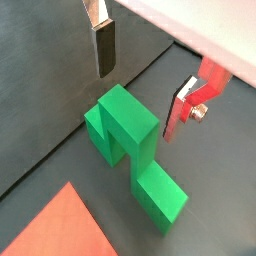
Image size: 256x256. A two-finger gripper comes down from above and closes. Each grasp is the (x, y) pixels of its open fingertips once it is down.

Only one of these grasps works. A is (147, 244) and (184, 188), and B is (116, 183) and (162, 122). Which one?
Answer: B

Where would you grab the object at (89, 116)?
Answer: [[100, 162], [144, 105]]

